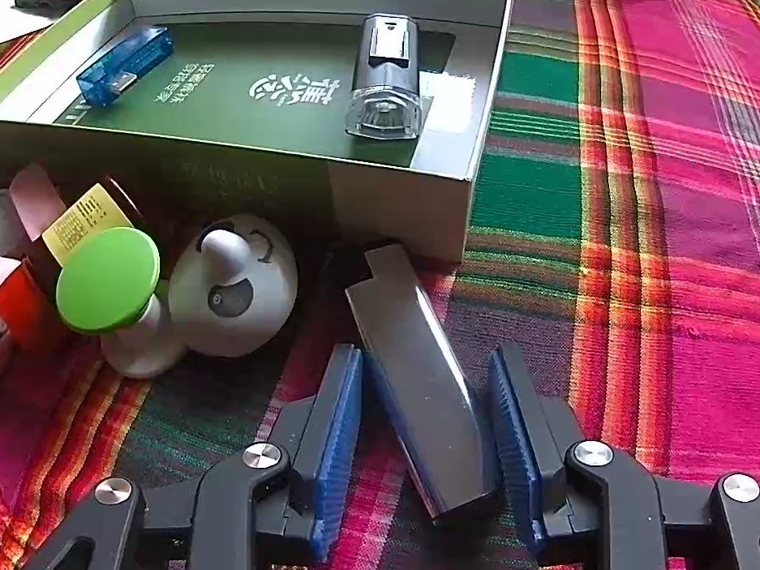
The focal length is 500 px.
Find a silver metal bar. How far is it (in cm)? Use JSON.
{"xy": [423, 389], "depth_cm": 11.3}
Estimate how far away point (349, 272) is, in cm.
15.0
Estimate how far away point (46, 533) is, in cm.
9.2
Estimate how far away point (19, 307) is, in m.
0.110
